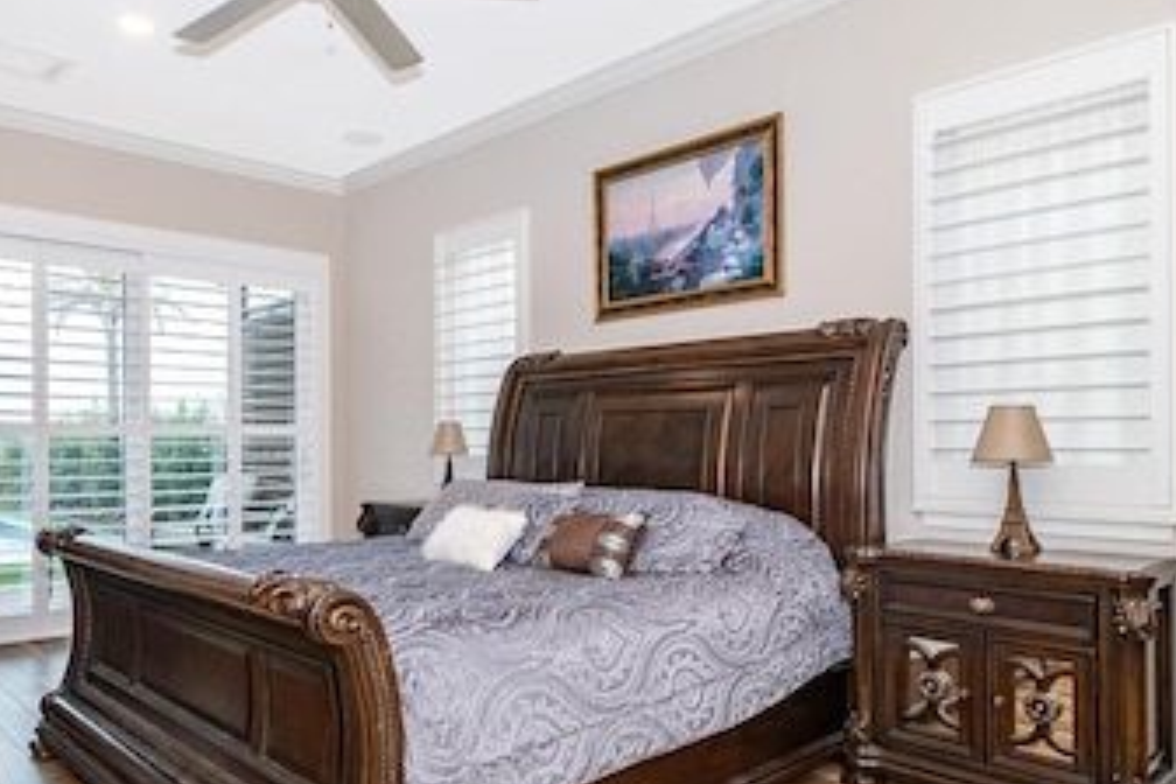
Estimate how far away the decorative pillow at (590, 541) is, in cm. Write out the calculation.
Endpoints: (543, 537), (637, 549)
Physical size ≈ 34.1 cm
Apparent size = √((637 − 543)² + (549 − 537)²) = 95 px
Focal length ≈ 930 px
Depth = focal length × physical size ÷ apparent size = 930 × 34.1 ÷ 95 = 333.8 cm
